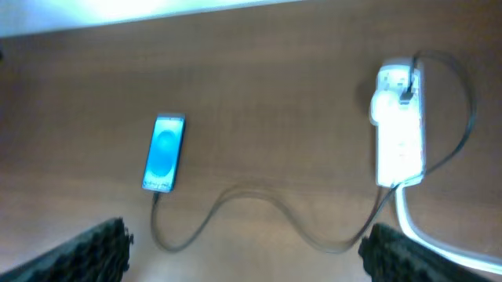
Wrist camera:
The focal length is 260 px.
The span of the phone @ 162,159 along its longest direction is 17.3 cm.
